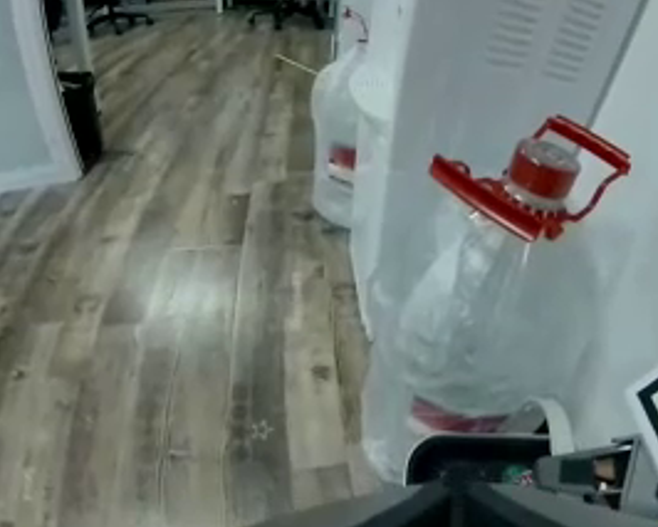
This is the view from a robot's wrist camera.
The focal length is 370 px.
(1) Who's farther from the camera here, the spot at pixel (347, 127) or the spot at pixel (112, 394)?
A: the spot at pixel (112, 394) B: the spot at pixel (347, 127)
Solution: B
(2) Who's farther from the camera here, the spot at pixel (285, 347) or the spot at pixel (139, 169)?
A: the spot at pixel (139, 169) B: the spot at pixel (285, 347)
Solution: A
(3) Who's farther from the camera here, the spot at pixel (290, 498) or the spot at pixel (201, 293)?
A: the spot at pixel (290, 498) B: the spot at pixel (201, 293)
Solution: B
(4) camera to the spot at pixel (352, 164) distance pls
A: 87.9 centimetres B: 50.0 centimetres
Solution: A
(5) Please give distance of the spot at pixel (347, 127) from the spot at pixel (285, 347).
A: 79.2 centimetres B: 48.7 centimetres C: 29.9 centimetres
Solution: B
